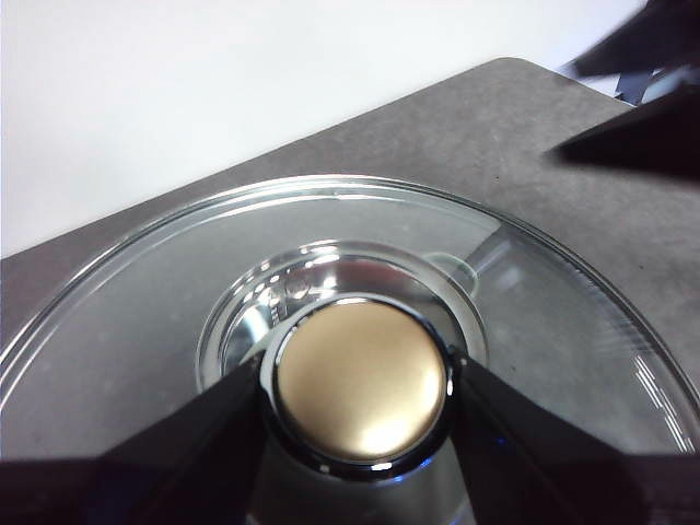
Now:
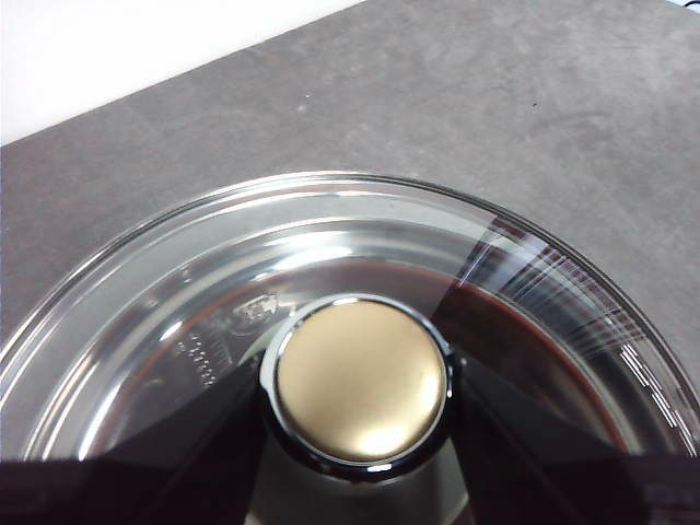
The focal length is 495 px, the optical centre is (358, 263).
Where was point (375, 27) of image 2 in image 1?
[393, 123]
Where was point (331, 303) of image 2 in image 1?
moved
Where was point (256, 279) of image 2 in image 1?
[299, 257]
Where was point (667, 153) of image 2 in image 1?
[586, 211]
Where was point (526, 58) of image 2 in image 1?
[498, 145]
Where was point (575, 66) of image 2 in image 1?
[533, 150]
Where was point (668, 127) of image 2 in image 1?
[592, 193]
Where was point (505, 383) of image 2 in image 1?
on the gripper
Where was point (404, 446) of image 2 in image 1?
moved
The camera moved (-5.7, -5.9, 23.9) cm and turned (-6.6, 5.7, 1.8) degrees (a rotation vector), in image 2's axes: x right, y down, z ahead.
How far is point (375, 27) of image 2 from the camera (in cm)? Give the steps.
Match in image 1: (393, 123)
Lens distortion: small
With the camera's turn undone = (393, 123) rotated by (6.6, -5.7, -1.8) degrees = (339, 59)
Shift in x = 339 − 375 = -36 px
Pixels from centre = 339 − 358 = -19 px
Depth = (focal length × move right − pixels from centre × move ahead) / shift = (495 × (-5.7) − (-19) × 23.9) / (-36) = (-2821.5 − (-454.1)) / (-36) = -2367.4 / (-36) = 65.8 cm
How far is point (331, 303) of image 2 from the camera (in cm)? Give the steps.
Match in image 1: it moved, so can't triangulate
Estimated depth ≈ 12.5 cm
